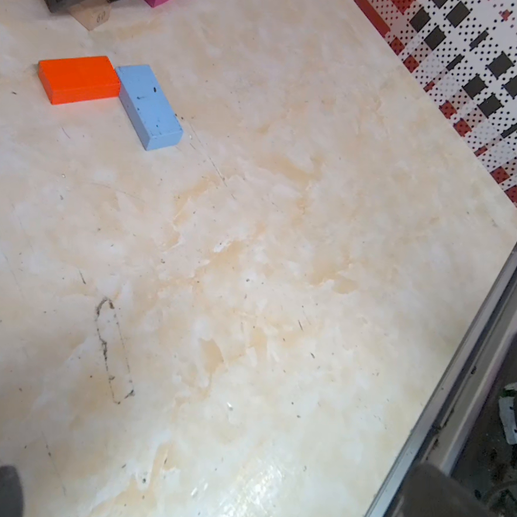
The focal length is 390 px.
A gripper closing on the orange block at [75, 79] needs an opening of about 3.0 centimetres.
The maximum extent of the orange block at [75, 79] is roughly 5.2 centimetres.
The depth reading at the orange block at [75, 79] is 27.2 centimetres.
